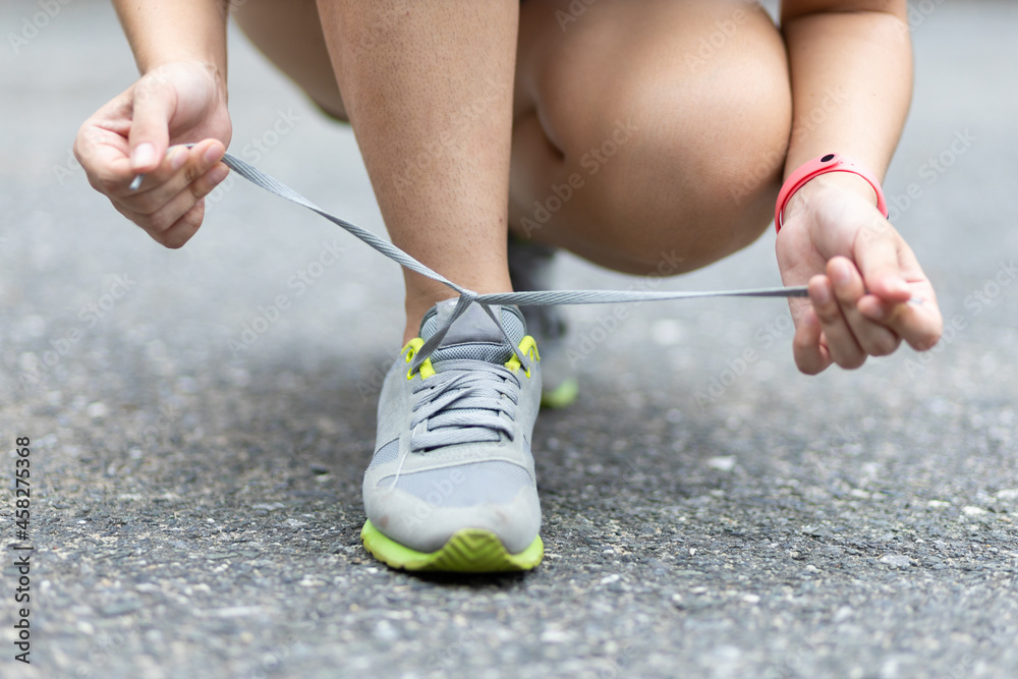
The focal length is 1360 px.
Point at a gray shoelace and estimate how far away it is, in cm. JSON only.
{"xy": [492, 296], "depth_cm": 79.8}
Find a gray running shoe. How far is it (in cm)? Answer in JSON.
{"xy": [458, 450], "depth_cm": 76.4}
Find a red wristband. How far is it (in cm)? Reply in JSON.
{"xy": [819, 170], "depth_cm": 80.1}
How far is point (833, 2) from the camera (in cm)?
93.4
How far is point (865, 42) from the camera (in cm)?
90.0
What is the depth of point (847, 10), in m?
0.929
